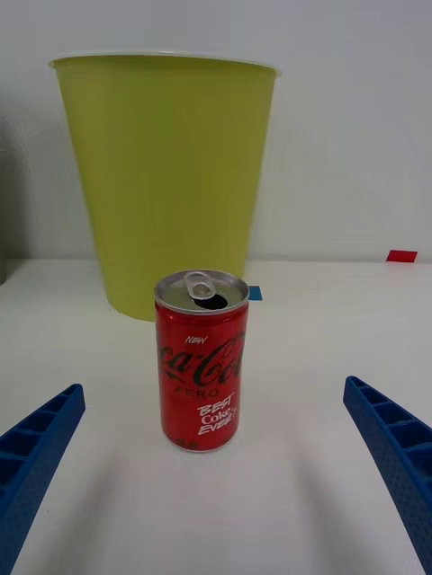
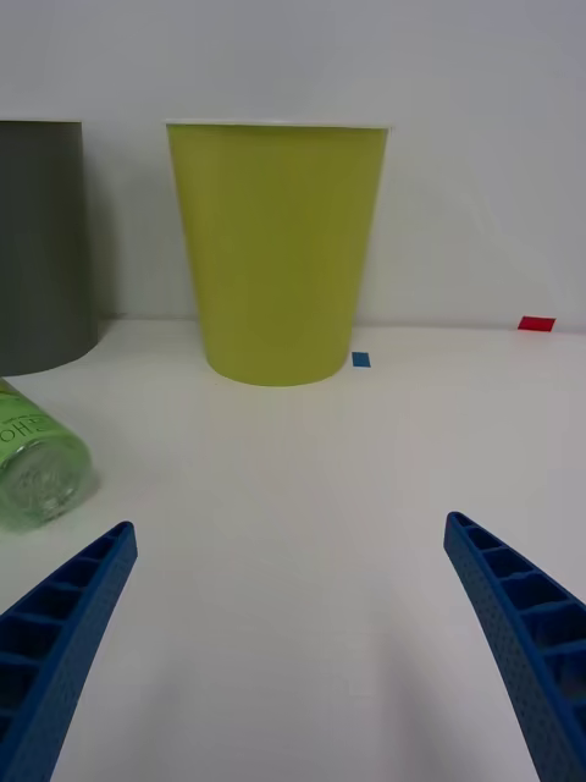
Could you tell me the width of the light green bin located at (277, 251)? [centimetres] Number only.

16.8

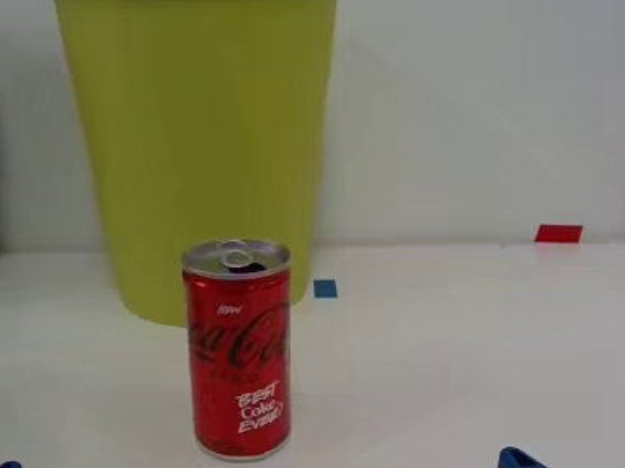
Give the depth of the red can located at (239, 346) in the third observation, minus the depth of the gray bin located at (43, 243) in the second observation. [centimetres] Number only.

-15.0

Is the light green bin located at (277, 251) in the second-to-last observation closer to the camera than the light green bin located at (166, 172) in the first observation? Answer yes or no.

no

